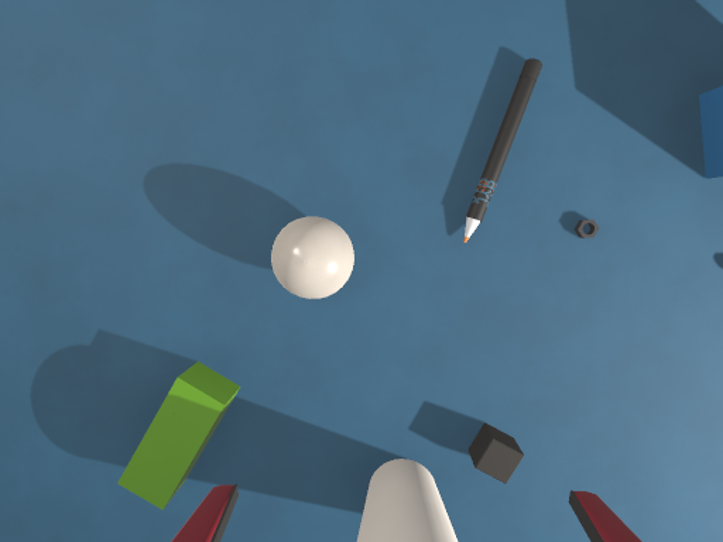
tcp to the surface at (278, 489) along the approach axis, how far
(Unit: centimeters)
16.5 centimeters

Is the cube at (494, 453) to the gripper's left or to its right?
Right

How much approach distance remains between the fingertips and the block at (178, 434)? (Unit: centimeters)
14.2 centimeters

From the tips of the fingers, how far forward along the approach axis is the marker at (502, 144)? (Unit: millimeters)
190 millimeters

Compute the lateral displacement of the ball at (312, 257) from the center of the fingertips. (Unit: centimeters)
4.8 centimeters left

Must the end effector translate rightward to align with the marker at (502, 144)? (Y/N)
Y

